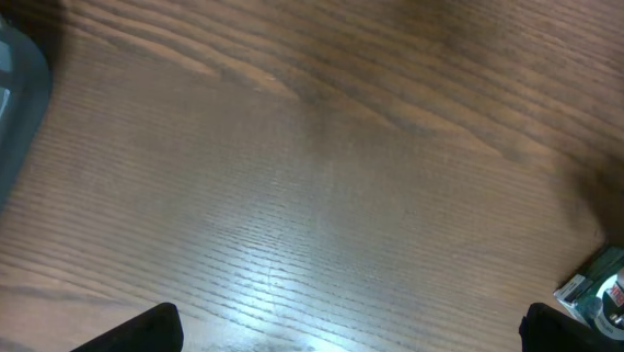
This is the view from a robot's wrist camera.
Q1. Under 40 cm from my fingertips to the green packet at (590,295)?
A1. yes

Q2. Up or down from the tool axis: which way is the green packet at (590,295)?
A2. down

